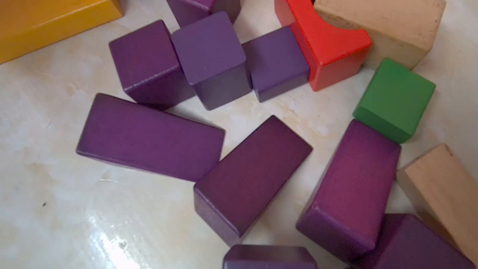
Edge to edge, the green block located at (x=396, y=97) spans 2.9 centimetres.
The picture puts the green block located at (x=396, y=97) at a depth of 12.7 centimetres.
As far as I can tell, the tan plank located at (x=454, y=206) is 11.4 centimetres from the camera.
